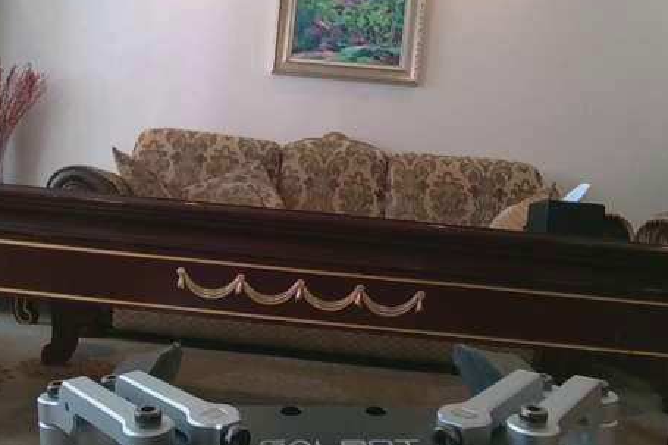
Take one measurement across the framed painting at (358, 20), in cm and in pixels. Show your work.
True size ≈ 79.4 cm
Edge pixels: (279, 14), (423, 26)
Size in the image = √((423 − 279)² + (26 − 14)²) = 144 px
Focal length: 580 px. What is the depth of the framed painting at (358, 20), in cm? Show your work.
Distance from the camera = focal length × true size / size in the image = 580 × 79.4 / 144 = 319.8 cm
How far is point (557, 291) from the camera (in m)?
1.032
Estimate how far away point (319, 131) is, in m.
3.180
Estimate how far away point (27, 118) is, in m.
3.259
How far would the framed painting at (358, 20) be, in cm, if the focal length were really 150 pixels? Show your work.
Distance from the camera = focal length × true size / size in the image = 150 × 79.4 / 144 = 82.7 cm
